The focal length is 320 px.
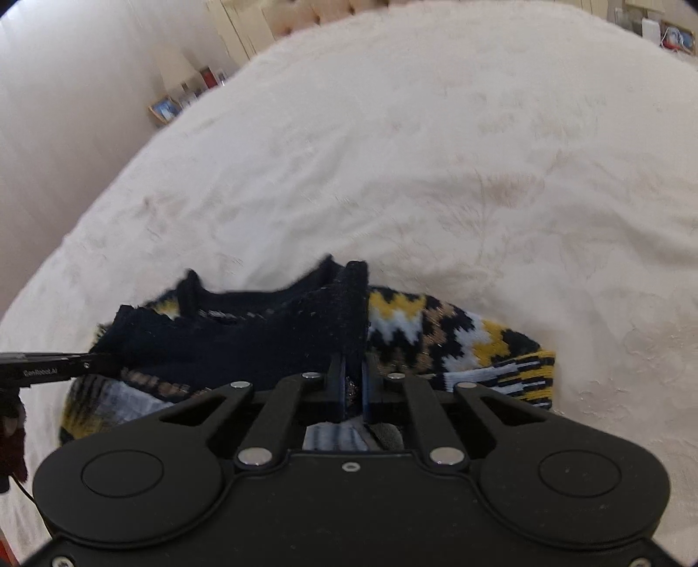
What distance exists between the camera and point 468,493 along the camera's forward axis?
47mm

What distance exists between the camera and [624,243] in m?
0.17

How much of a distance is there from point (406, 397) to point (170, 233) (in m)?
0.41

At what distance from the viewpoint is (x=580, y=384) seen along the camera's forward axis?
0.14 metres

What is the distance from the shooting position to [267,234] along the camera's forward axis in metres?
0.30

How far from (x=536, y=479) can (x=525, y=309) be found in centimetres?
15.1

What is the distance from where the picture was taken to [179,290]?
294mm

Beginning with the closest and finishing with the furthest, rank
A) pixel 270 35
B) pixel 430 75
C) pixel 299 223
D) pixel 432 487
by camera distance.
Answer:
pixel 432 487, pixel 299 223, pixel 430 75, pixel 270 35

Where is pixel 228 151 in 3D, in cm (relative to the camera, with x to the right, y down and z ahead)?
(-21.4, -23.9, 48.6)

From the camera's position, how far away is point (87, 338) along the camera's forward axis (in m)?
0.32

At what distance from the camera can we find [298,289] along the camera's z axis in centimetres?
24.3

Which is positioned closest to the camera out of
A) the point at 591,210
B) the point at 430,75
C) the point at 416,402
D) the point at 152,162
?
the point at 416,402

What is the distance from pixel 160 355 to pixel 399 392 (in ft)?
0.72

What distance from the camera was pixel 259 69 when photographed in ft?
2.86

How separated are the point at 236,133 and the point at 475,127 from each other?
43.1 centimetres

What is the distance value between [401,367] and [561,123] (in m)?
0.32

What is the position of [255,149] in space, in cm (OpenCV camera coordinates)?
(-15.1, -21.7, 44.7)

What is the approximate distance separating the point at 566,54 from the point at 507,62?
14.3 centimetres

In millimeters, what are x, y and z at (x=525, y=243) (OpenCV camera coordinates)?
(118, -34, 204)

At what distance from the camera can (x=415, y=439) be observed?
2.66 inches

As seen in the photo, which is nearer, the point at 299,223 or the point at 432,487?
the point at 432,487

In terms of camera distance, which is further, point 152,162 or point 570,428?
point 152,162

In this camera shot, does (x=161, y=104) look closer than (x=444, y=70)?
No
